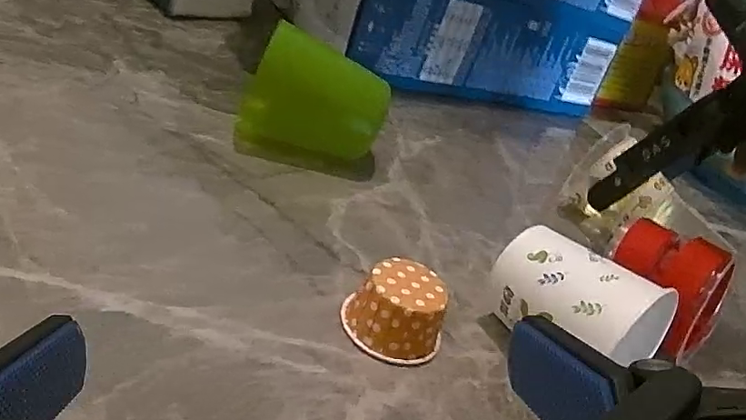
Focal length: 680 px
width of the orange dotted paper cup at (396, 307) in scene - 4.6 centimeters
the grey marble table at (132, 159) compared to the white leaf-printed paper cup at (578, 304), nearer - the white leaf-printed paper cup
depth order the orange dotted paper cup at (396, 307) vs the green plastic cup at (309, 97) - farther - the green plastic cup
